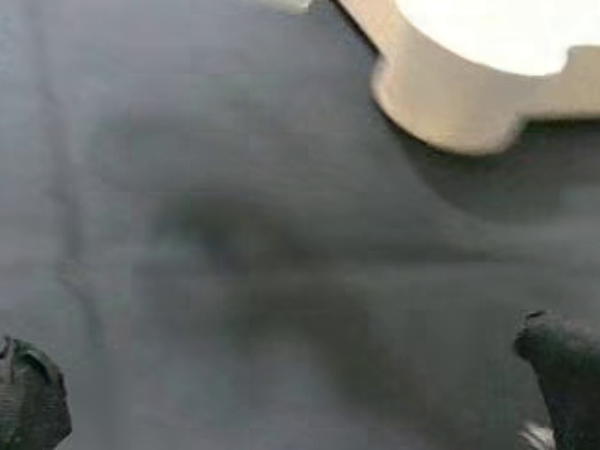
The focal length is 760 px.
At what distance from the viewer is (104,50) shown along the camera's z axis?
25.3 centimetres

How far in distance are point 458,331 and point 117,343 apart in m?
0.09

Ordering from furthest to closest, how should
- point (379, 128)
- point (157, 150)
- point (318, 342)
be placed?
point (379, 128), point (157, 150), point (318, 342)

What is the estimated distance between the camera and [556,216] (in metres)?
0.25

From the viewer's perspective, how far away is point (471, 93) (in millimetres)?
249

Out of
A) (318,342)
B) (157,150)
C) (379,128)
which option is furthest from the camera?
(379,128)

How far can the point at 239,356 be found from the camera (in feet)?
0.56

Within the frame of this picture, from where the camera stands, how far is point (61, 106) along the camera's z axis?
225mm

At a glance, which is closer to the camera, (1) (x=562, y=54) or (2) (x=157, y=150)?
(2) (x=157, y=150)

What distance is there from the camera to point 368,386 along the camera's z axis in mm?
175

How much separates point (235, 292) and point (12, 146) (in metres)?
0.08

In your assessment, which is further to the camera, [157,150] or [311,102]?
[311,102]

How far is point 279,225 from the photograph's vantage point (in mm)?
209

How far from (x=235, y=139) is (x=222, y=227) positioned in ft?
0.14

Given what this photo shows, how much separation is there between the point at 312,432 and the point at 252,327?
0.03m

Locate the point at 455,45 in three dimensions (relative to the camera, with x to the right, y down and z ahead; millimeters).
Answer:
(50, -57, 248)

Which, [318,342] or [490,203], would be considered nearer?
[318,342]

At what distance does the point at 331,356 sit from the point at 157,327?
1.64 inches

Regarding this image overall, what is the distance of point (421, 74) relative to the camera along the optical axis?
0.25 metres

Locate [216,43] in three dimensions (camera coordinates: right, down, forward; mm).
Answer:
(-30, -65, 275)

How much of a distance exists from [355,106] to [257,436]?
14.4cm

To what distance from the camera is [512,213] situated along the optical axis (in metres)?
0.24

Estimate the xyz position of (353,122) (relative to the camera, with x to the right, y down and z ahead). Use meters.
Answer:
(0.018, -0.034, 0.260)
